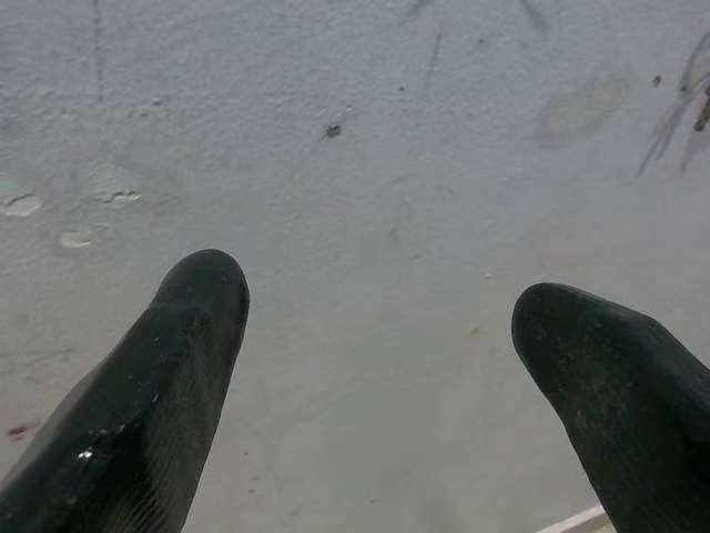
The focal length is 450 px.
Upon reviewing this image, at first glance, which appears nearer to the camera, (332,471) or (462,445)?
(332,471)

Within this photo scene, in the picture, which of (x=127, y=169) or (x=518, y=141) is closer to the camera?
(x=127, y=169)

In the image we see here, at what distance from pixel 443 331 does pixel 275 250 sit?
0.165 meters

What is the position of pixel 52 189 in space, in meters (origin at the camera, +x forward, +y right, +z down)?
(0.196, -0.133, -0.033)

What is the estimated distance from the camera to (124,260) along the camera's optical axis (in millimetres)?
226

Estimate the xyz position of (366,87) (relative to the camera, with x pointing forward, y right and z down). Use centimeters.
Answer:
(22.8, 0.5, -9.0)

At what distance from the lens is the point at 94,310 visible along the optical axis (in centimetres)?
23.3

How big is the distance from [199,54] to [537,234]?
0.264 m

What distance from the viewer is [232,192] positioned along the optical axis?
0.230m

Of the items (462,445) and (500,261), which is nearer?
(500,261)

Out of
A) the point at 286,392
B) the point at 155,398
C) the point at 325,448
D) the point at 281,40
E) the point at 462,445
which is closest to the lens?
the point at 155,398

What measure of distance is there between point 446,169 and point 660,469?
23.2 centimetres

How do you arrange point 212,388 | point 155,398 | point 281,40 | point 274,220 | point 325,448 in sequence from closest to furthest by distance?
point 155,398
point 212,388
point 281,40
point 274,220
point 325,448

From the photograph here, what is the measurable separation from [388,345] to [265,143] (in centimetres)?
18.5

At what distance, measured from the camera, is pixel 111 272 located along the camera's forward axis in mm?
226

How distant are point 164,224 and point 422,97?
15.0 centimetres

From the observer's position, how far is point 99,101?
0.185 metres

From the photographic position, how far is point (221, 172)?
22.2cm

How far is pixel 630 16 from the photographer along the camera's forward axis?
26.9 cm

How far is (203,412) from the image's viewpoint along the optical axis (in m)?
0.075

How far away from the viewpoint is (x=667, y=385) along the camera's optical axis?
0.207ft

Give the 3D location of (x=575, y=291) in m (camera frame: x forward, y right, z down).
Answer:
(0.093, 0.046, 0.006)
